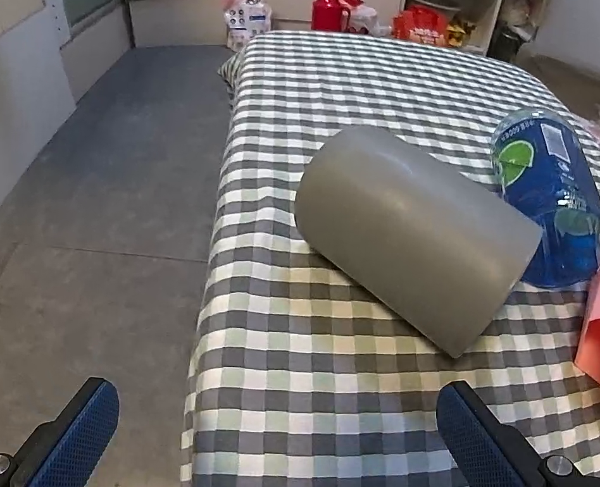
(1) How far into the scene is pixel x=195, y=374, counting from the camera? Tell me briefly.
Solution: It's roughly 17 cm from the lens.
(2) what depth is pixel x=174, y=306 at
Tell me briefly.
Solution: Looks like 76 cm.
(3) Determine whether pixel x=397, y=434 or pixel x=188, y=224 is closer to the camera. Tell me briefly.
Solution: Pixel x=397, y=434, I think.
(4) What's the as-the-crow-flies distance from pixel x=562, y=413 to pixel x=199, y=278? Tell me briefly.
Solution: About 74 cm apart.
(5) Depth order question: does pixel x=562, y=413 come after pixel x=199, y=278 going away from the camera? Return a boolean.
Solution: false
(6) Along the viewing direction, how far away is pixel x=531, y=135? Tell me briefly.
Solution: Depth: 21 cm.
